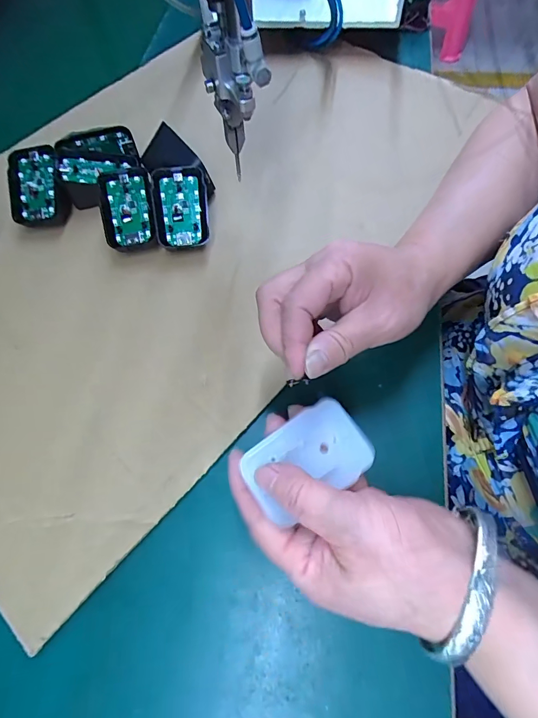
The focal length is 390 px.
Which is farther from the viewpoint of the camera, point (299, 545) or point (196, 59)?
point (196, 59)

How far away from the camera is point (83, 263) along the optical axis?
34.2 centimetres

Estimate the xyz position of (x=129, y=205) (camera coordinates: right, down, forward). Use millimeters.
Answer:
(-120, -132, 329)

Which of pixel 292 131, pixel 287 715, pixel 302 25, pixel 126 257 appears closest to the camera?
pixel 287 715

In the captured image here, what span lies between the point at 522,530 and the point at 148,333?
29.5 cm

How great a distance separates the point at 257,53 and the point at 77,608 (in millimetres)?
307

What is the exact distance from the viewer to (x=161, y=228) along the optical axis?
1.072 feet

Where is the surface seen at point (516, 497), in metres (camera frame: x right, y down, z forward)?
(0.154, 0.086, 0.246)

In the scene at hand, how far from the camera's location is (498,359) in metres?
0.209

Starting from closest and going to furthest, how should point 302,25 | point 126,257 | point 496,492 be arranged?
point 496,492 → point 126,257 → point 302,25

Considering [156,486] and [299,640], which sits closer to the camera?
[299,640]

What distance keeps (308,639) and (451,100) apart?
49.7 centimetres

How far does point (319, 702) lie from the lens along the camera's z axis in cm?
21.0

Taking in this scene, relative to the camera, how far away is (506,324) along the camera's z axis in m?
0.193

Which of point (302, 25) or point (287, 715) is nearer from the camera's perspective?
point (287, 715)

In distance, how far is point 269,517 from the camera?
0.196 m

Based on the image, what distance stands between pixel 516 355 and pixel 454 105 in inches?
13.37

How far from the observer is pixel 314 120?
1.316 ft

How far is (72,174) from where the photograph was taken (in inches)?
13.37

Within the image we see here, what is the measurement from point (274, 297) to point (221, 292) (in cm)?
11.6

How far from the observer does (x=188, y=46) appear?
471 millimetres

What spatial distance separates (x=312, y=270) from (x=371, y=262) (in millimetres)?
31

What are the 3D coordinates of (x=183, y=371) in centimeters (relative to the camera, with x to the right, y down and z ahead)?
(-6.4, 0.9, 29.1)
